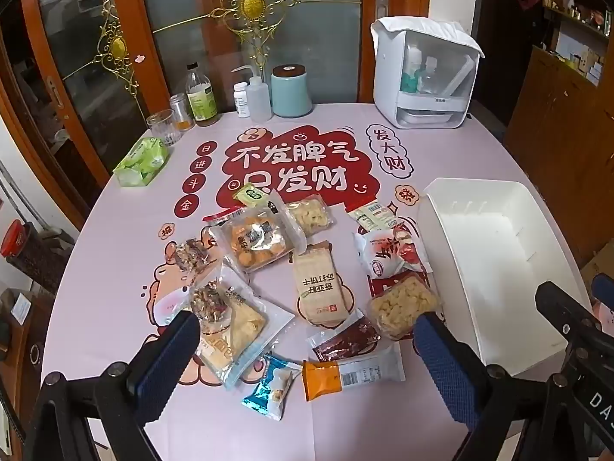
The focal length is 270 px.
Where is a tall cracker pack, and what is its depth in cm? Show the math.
Pixel: (317, 285)
Opposite edges: (297, 291), (340, 282)
Span in pixels = √((340 − 297)² + (291 − 282)²) = 44 px
Real span ≈ 6.2 cm
Depth = focal length × real span ÷ span in pixels = 270 × 6.2 ÷ 44 = 38.0 cm
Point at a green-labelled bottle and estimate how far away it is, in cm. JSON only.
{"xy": [201, 96], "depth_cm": 61.2}
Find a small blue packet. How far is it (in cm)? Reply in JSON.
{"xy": [274, 386], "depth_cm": 28.4}
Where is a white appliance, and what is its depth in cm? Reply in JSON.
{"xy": [424, 76], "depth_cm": 52.2}
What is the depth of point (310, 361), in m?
0.319
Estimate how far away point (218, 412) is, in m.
0.279
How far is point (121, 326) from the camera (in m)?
0.348
